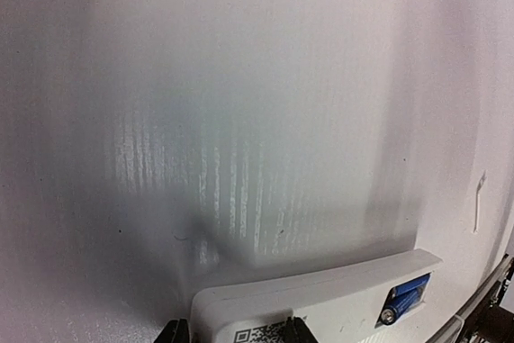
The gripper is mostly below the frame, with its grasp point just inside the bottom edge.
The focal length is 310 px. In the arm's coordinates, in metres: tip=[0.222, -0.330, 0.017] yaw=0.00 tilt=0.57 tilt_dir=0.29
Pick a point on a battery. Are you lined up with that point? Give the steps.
Battery: pixel (400, 305)
Going straight down, the gripper lands at: (233, 335)
Error right in the picture ≈ 0.084 m
Error up in the picture ≈ -0.020 m (measured in the arm's xy plane; from this camera angle, the point appears above the landing spot)
Picture right, in the arm's axes = (cos(yaw), sin(yaw)) = (cos(0.00), sin(0.00)) = (1.000, 0.000)
Picture up, in the arm's axes = (-sin(yaw), cos(yaw)) = (0.000, 1.000)
Move = error right * picture right + error up * picture up = 0.084 * (1.000, 0.000) + (-0.020) * (0.000, 1.000) = (0.084, -0.020) m
Target = tip + move = (0.222, -0.330) + (0.084, -0.020) = (0.306, -0.350) m
Length of the move = sqrt(0.084^2 + (-0.020)^2) = 0.086 m
Lined up (within 0.02 m)? 0.086 >= 0.02, so no
